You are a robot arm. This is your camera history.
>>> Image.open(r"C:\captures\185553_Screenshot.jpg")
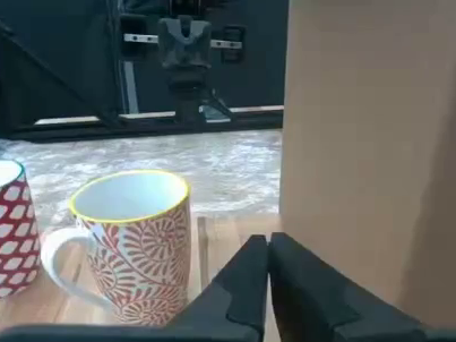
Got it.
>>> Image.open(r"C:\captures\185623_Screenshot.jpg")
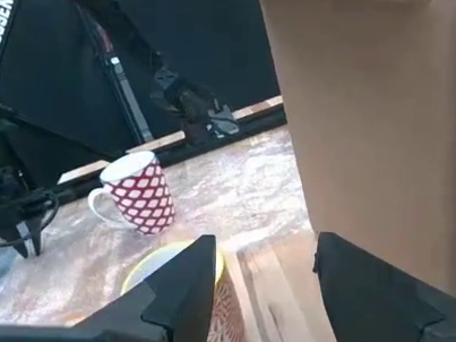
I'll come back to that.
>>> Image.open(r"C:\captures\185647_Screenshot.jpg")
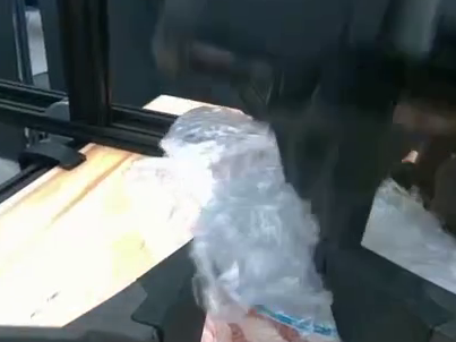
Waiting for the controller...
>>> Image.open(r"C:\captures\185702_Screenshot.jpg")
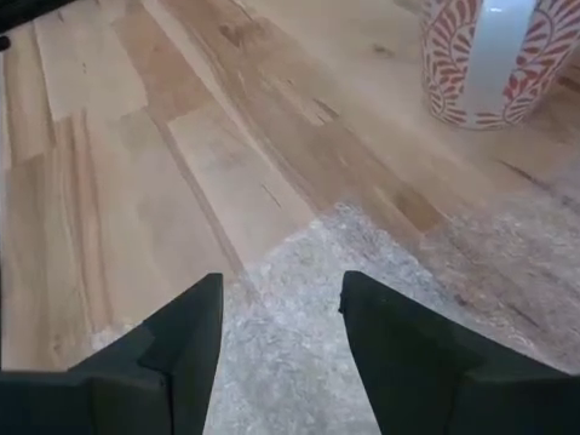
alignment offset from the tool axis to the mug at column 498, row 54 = Right 0.105 meters, up 0.064 meters.
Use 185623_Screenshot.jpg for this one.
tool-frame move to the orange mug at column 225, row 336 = Left 0.017 meters, down 0.157 meters, forward 0.135 meters.
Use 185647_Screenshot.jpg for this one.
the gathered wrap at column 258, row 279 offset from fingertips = Left 0.004 meters, down 0.004 meters, back 0.009 meters.
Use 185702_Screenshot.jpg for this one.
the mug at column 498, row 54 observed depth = 0.180 meters.
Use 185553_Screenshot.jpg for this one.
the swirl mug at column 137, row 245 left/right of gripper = Left.
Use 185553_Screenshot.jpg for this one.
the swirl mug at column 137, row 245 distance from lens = 0.248 meters.
